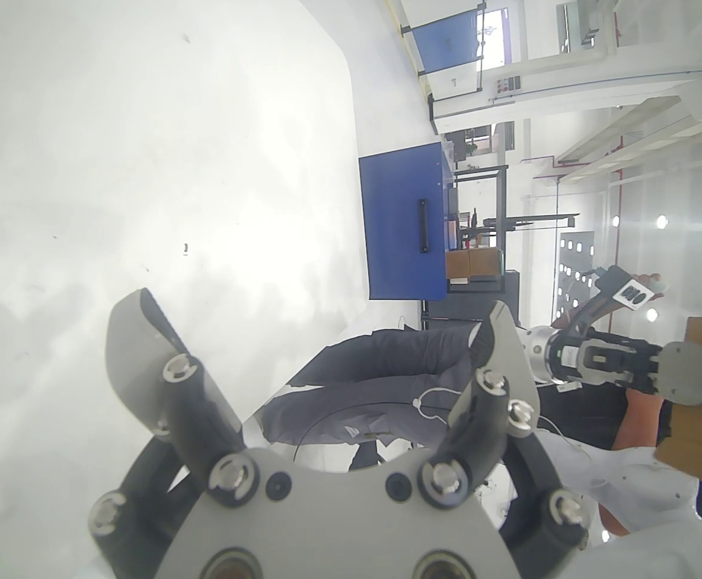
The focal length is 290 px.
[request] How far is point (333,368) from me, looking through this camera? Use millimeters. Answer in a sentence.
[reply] The depth of point (333,368) is 1105 mm.
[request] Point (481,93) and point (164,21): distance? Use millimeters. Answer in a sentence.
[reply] A straight line from point (481,93) to point (164,21) would be 6406 mm long.
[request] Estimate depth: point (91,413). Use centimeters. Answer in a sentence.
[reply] The distance from the camera to point (91,413) is 18.8 cm.
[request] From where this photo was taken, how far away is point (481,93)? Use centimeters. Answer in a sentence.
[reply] The depth of point (481,93) is 508.4 cm.
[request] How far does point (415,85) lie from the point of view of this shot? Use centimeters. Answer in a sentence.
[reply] In camera coordinates, point (415,85) has a depth of 481.3 cm.
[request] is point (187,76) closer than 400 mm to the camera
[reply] yes
